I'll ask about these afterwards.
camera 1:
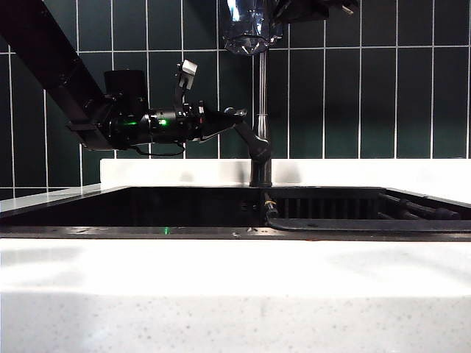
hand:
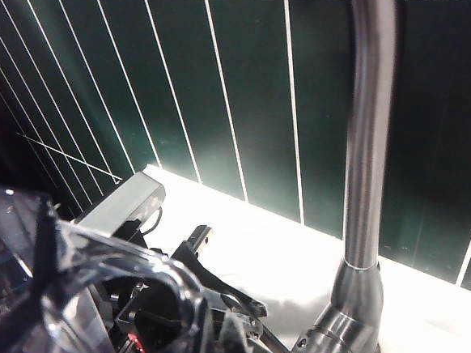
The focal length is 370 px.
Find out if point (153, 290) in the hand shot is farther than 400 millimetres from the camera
No

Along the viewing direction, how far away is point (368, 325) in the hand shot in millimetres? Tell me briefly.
Around 282 millimetres.

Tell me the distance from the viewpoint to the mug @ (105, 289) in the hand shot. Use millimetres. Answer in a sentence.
The depth is 275 millimetres.

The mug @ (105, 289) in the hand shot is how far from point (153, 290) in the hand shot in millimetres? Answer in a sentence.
The distance is about 39 millimetres.

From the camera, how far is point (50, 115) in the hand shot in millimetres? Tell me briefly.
Maybe 670 millimetres.

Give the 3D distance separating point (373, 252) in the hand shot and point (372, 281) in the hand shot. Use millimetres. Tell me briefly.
~30 millimetres

